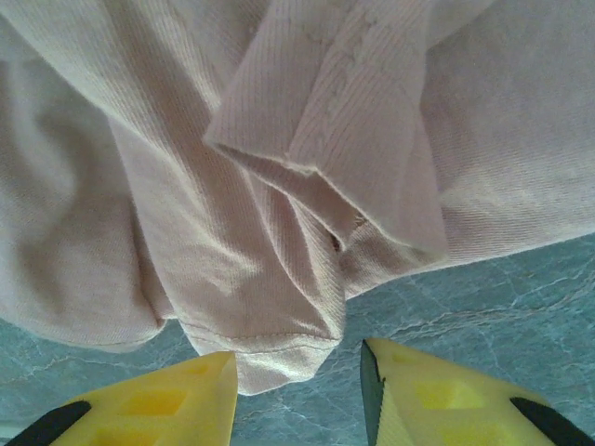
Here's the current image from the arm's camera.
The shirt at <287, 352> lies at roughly 0.104m from the camera.
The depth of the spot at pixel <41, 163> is 0.107m.
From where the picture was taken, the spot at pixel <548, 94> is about 0.082m away.
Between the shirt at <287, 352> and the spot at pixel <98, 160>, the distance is 0.081m.
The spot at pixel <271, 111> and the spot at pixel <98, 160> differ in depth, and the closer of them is the spot at pixel <271, 111>.
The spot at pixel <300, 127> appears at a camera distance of 0.065m.
